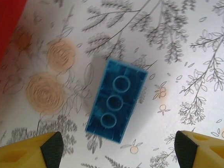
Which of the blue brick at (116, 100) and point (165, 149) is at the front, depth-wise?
The blue brick at (116, 100).
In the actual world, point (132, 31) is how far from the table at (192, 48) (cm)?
5.2 centimeters.
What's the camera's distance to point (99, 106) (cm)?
12.3 centimeters.
